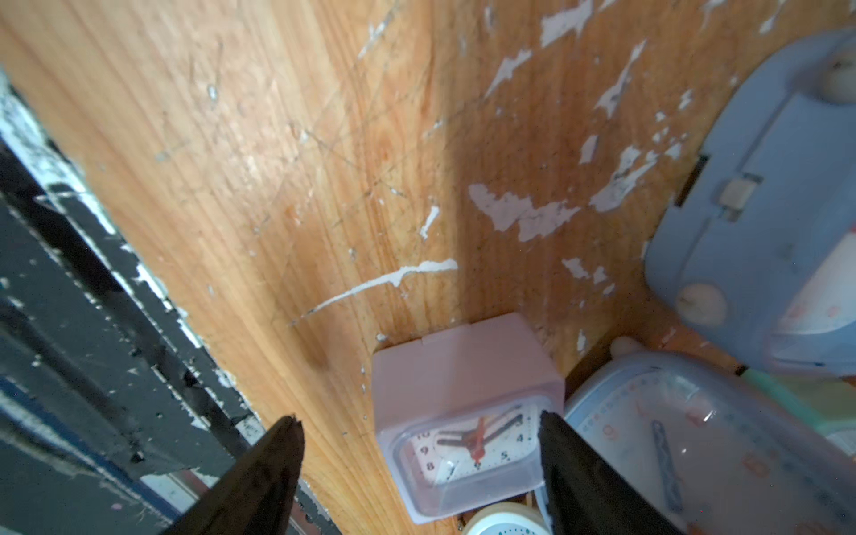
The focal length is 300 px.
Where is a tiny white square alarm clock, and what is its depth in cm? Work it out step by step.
Location: (465, 387)
Opposite edges: (379, 444), (564, 386)
Apparent size = √((564 − 379)² + (444 − 386)²) = 194 px
Real size ≈ 6.0 cm
Depth = focal length × real size ÷ apparent size = 300 × 6.0 ÷ 194 = 9.3 cm
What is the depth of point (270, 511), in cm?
8.1
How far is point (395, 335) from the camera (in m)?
0.11
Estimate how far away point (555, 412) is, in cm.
9.3
